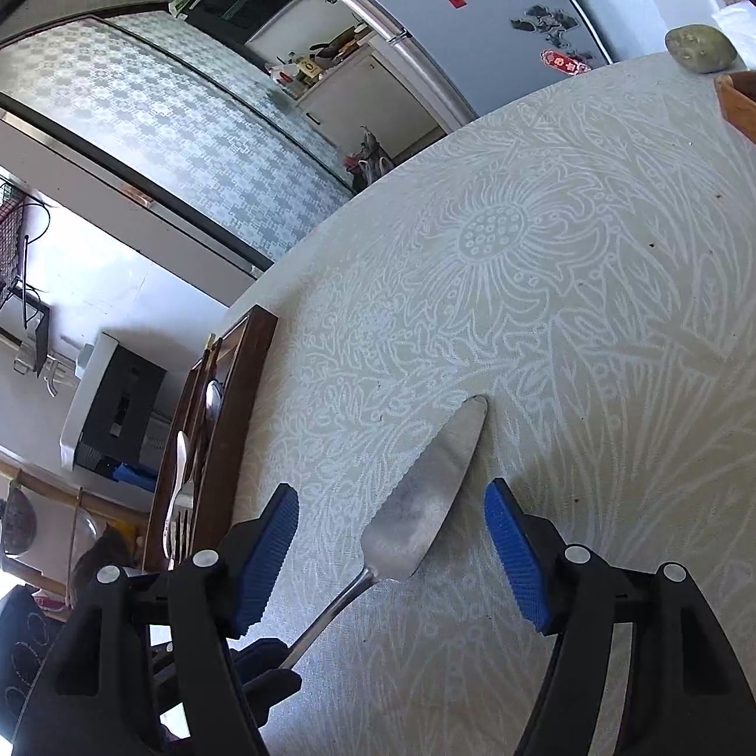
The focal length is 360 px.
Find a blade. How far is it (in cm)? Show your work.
Location: (402, 528)
Opposite edges: (405, 472), (453, 501)
Size in pixels = √((453 − 405)² + (501 − 472)²) = 56 px
Actual size ≈ 2.2 cm
Distance = focal length × actual size / size in pixels = 360 × 2.2 / 56 = 14.1 cm
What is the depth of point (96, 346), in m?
0.78
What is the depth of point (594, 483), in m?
0.10
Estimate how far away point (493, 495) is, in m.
0.11
